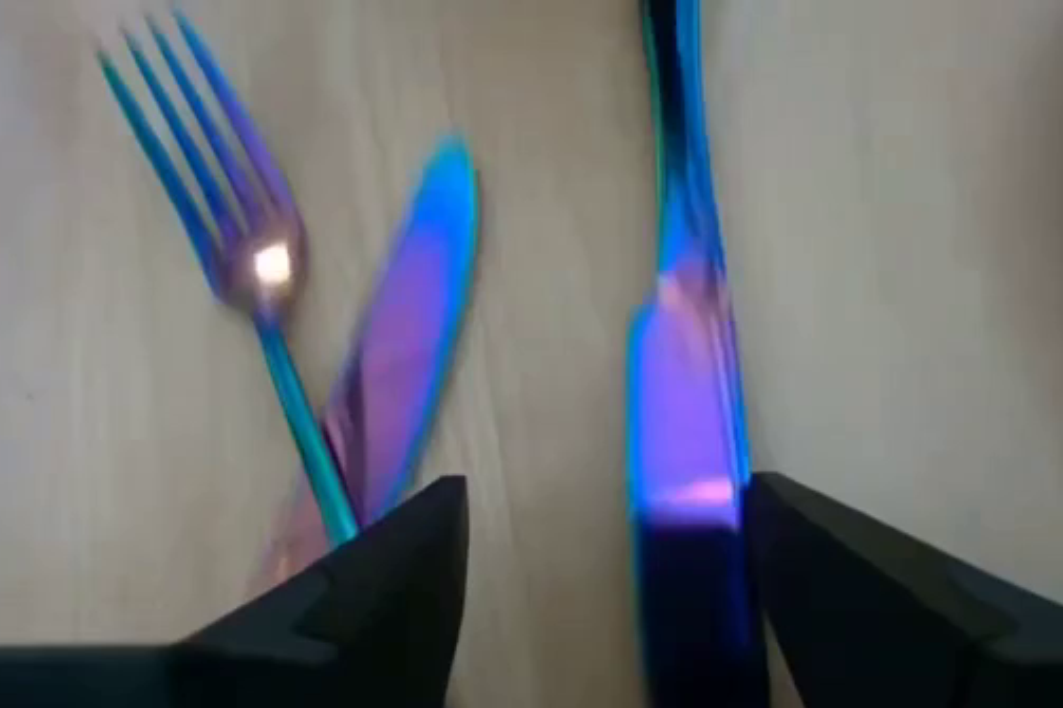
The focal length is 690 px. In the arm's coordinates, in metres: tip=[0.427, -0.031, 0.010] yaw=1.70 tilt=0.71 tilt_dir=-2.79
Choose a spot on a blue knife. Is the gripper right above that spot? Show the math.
Blue knife: at (685, 381)
Spot straight below the gripper: (619, 514)
Offset right in the image ≈ 0.013 m
Offset up in the image ≈ 0.023 m
Image right, in the arm's axes = (cos(yaw), sin(yaw)) = (cos(1.70), sin(1.70)) = (-0.129, 0.992)
Image up, in the arm's axes = (-sin(yaw), cos(yaw)) = (-0.992, -0.129)
Move = offset right × image right + offset up × image up = 0.013 × (-0.129, 0.992) + 0.023 × (-0.992, -0.129) = (-0.024, 0.010) m
Goal = tip + move = (0.427, -0.031) + (-0.024, 0.010) = (0.403, -0.021) m
Length of the move = √((-0.024)² + 0.010²) = 0.026 m
Lined up (within 0.02 m)? 0.026 ≥ 0.02, so no
